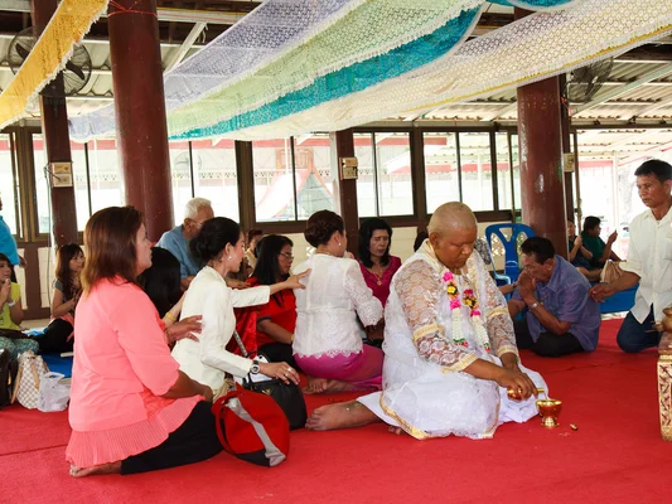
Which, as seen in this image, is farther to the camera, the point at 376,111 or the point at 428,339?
the point at 376,111

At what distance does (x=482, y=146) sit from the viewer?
44.6 ft

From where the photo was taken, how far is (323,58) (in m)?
4.66

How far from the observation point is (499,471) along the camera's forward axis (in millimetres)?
2634

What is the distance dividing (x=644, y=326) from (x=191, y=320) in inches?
123

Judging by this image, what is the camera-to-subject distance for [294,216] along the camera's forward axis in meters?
12.1

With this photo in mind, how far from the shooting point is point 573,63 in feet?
14.1

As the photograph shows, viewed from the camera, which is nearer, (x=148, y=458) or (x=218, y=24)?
(x=148, y=458)

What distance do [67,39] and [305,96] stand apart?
5.96 ft

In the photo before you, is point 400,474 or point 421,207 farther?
point 421,207

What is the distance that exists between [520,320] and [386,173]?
764 cm

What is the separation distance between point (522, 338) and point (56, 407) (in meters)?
3.10

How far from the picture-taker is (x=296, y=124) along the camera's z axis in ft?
20.7

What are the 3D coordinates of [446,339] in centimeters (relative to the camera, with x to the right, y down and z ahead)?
(44, 35, 299)

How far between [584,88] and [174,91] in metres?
4.78

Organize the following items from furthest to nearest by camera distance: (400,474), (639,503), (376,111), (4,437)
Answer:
(376,111) > (4,437) > (400,474) > (639,503)

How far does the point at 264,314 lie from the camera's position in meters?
4.65

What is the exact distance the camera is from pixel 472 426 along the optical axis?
304 centimetres

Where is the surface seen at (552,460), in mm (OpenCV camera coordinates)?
(792, 762, 2725)

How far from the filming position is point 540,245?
497cm

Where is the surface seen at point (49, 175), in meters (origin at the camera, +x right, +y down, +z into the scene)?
(-2.63, -0.70, 6.90)

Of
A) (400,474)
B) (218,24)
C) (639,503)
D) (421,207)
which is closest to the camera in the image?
(639,503)

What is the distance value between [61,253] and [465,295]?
3733 mm
